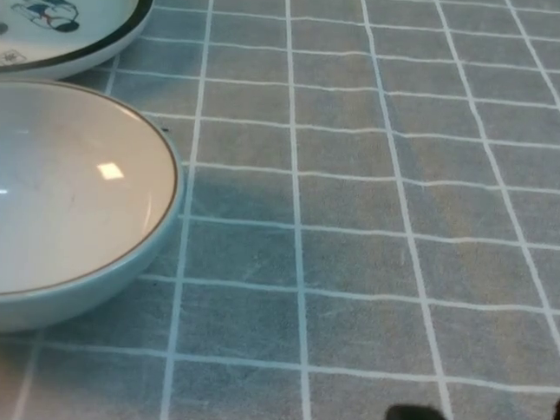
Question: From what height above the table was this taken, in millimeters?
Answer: ~213 mm

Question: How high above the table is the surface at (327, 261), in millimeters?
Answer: ~0 mm

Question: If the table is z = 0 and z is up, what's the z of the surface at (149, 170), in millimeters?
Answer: ~31 mm

